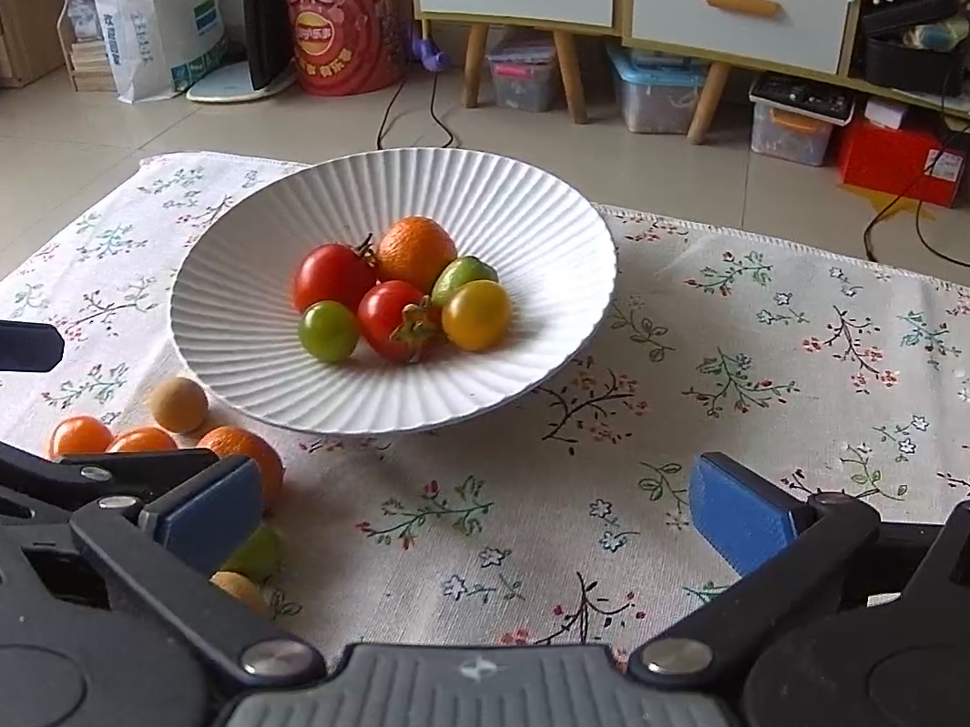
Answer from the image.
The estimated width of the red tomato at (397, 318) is 3.6 centimetres.
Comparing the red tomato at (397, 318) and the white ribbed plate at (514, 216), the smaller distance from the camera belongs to the red tomato.
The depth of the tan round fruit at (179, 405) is 27.3 centimetres.
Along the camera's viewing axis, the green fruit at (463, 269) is 30.0 centimetres out.
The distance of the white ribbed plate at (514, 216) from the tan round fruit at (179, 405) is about 18.9 centimetres.
